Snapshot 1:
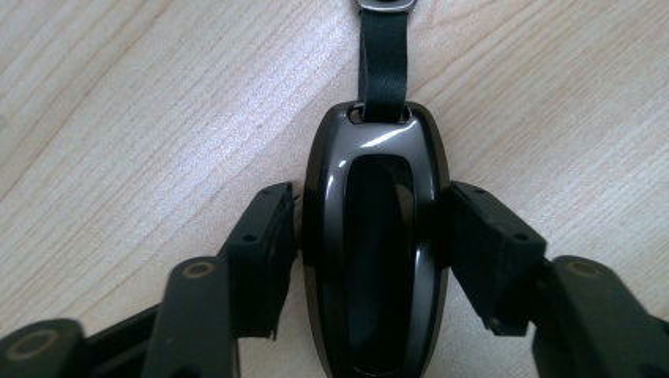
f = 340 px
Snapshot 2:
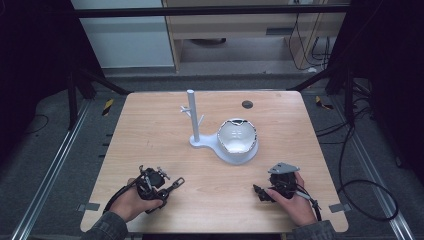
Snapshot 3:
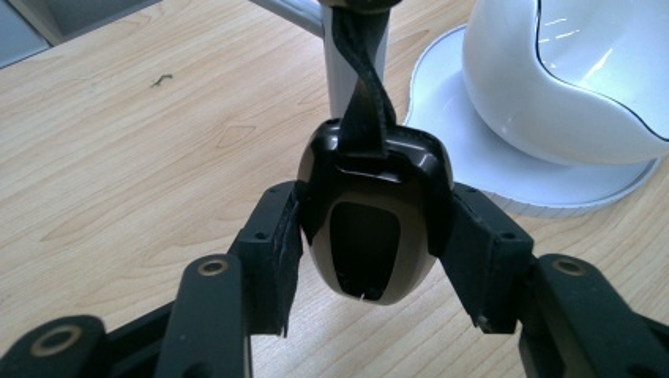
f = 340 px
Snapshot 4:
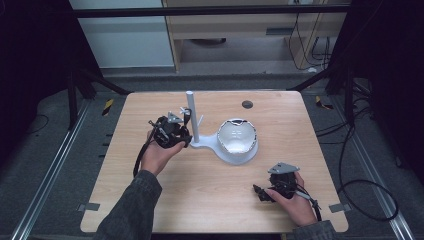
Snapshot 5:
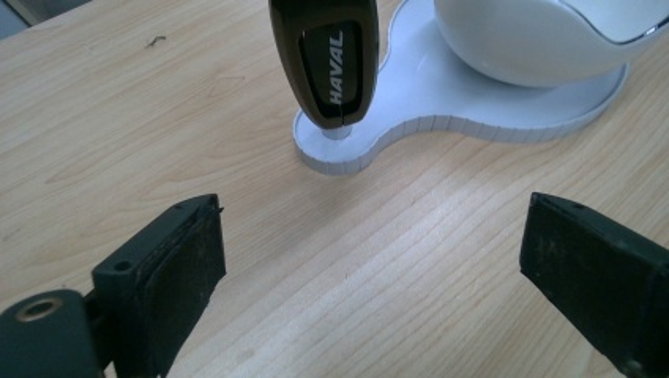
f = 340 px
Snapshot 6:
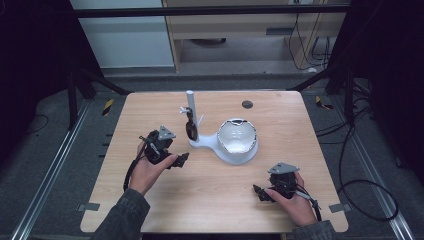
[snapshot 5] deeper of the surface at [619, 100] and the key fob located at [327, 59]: surface at [619, 100]
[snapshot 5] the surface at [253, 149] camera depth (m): 0.24
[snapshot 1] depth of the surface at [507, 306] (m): 0.07
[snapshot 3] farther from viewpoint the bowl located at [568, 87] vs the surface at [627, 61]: surface at [627, 61]
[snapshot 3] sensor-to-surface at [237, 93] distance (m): 0.27
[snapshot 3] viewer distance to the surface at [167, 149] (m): 0.25
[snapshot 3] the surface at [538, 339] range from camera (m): 0.07
